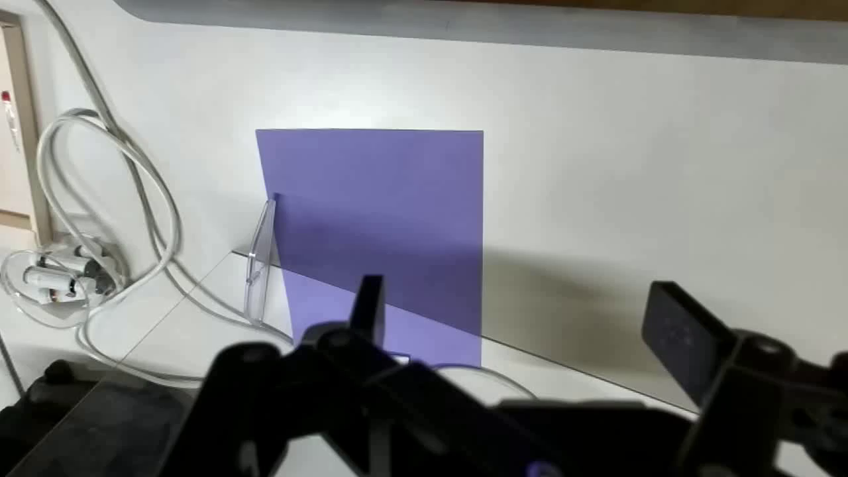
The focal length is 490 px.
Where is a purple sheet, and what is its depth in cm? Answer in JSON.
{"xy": [385, 169], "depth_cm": 55.1}
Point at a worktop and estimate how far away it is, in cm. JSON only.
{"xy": [630, 152], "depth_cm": 50.3}
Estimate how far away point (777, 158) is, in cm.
48.6
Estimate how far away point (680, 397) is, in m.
0.628
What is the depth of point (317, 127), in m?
0.540
